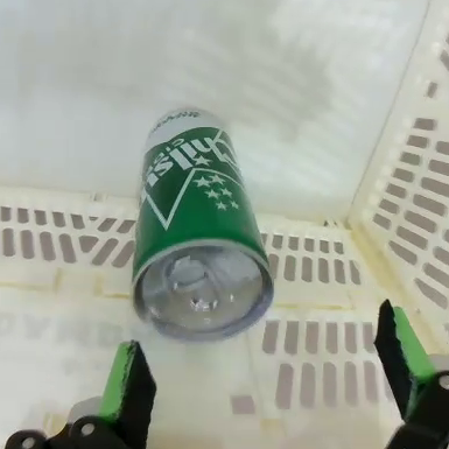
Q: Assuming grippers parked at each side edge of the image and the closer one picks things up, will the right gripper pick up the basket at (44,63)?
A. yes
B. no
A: B
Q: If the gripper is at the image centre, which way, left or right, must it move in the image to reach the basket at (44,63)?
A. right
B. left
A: B
